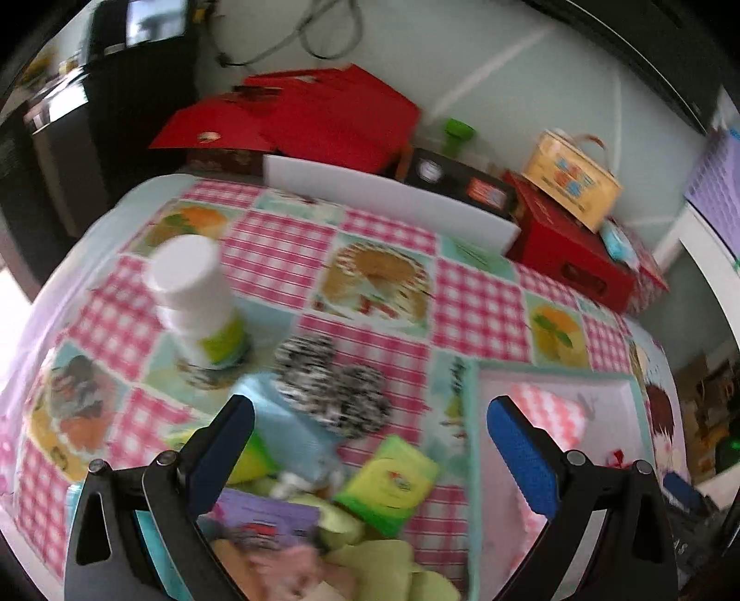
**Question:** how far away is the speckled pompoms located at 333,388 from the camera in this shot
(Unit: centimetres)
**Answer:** The speckled pompoms located at 333,388 has a depth from the camera of 17.4 cm.

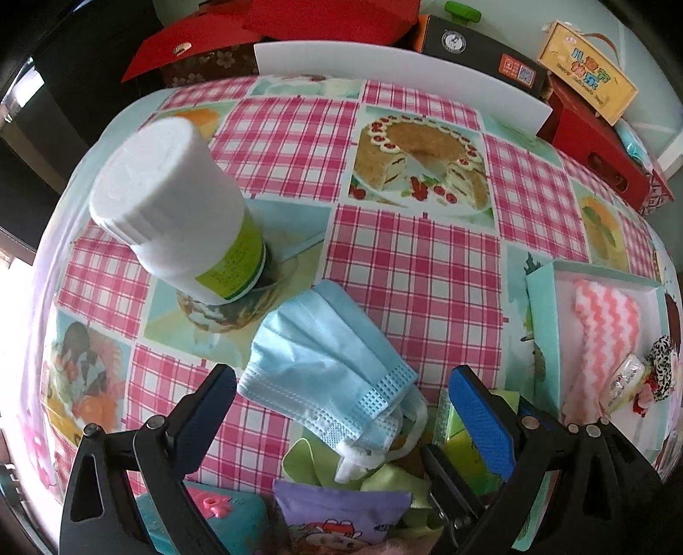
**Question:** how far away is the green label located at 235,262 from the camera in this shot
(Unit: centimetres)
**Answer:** The green label located at 235,262 has a depth from the camera of 11.5 cm.

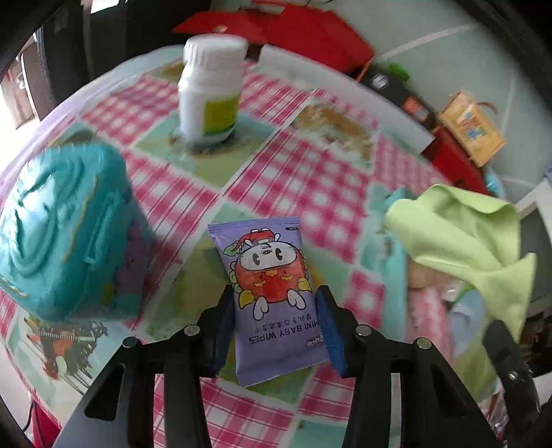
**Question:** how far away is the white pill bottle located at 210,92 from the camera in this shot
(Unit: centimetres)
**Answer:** The white pill bottle located at 210,92 has a depth from the camera of 13.5 cm.

